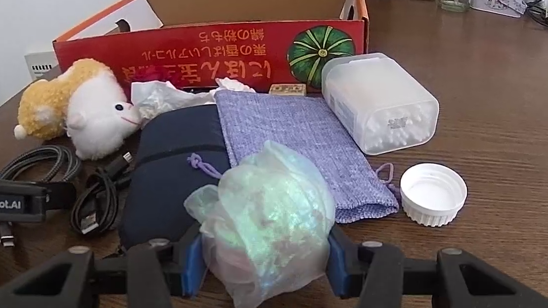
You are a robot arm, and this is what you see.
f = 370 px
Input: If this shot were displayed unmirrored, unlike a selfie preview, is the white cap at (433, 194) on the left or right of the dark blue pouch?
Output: Right.
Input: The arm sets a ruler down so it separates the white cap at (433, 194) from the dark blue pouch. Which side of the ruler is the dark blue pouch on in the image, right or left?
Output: Left.
